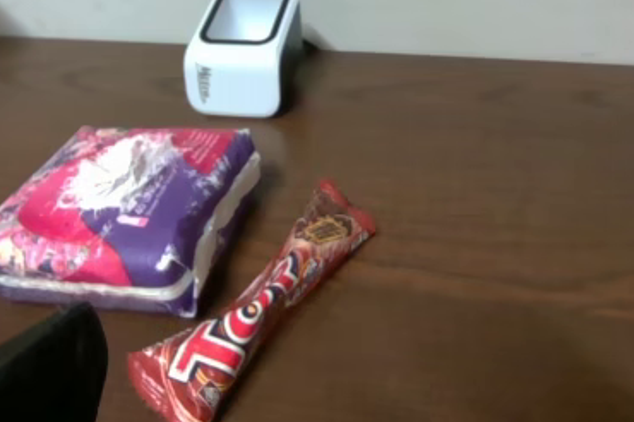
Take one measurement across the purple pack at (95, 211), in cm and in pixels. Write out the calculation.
Physical span: about 12.9 cm
Edges: (4, 203), (234, 225)
Span in pixels = sqrt((234 - 4)^2 + (225 - 203)^2) = 231 px
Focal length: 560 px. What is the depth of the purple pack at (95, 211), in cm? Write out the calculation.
Distance = focal length * physical span / span in pixels = 560 * 12.9 / 231 = 31.3 cm
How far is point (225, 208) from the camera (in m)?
0.337
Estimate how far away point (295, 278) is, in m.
0.310
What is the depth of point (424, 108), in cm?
50.3
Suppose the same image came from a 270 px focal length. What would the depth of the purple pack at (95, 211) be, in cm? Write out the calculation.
Distance = focal length * physical span / span in pixels = 270 * 12.9 / 231 = 15.1 cm
